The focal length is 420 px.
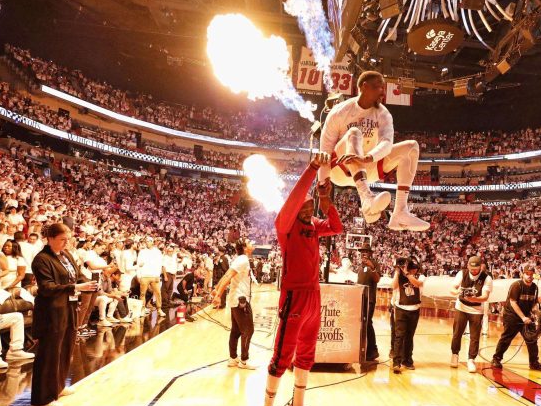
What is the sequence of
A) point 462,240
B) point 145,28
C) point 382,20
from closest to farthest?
point 382,20
point 145,28
point 462,240

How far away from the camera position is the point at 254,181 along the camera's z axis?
35.4m

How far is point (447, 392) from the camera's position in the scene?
5568 mm

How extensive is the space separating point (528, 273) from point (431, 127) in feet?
102

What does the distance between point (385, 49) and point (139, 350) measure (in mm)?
8210

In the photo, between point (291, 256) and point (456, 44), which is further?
point (456, 44)

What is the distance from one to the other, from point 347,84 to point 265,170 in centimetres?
2748

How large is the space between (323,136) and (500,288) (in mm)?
12168

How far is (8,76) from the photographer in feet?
78.6

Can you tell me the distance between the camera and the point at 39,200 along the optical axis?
1638 cm

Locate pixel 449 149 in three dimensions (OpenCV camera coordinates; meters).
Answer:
(15.12, -4.49, 34.70)

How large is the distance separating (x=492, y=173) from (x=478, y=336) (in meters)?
30.4

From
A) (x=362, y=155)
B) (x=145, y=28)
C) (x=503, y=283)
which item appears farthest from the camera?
(x=145, y=28)

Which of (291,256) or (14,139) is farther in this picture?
(14,139)

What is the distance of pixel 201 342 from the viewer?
8338mm

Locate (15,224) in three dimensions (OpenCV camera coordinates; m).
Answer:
(-6.39, 0.56, 10.93)

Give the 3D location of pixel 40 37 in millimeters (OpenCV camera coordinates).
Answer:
(-13559, -9771, 26048)

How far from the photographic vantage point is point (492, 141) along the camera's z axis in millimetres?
32718

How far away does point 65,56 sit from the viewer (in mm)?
27780

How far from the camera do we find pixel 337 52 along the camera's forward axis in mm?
4174

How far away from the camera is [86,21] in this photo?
26.1 m

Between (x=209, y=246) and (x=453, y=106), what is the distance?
23.1m

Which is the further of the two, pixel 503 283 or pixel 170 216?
pixel 170 216
